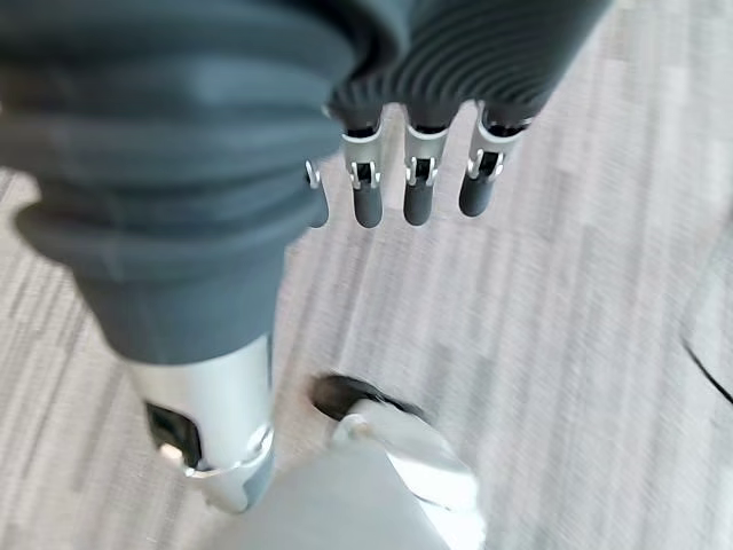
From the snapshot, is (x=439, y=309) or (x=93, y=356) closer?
(x=439, y=309)

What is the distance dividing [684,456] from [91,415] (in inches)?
36.10

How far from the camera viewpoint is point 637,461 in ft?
1.61

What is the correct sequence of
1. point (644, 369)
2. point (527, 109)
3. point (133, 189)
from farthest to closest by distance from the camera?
point (644, 369), point (527, 109), point (133, 189)

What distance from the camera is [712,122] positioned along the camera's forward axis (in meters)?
0.55

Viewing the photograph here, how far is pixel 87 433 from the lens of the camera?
2.060ft

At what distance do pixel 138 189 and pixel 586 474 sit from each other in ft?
2.07

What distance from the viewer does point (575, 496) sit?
19.46 inches

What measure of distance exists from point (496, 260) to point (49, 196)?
0.59 meters

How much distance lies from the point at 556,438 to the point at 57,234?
0.61 m

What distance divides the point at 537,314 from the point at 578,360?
0.08m

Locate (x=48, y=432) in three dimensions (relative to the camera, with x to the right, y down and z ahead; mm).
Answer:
(-540, 251, 645)

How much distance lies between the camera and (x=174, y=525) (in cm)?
56.6

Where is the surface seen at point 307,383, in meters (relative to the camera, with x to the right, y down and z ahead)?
(-0.068, 0.146, 0.582)

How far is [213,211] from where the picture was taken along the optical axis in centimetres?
4.7

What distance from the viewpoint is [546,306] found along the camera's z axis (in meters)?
0.55

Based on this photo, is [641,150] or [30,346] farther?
[30,346]

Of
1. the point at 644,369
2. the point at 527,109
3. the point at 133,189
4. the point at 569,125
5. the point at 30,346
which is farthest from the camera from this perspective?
the point at 30,346

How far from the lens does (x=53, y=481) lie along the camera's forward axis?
0.62 metres

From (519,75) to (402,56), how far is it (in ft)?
0.07

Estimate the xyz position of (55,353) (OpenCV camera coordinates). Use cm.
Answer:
(-55.2, 11.4, 67.7)

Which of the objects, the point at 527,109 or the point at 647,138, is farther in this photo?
the point at 647,138

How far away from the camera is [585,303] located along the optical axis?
538 millimetres
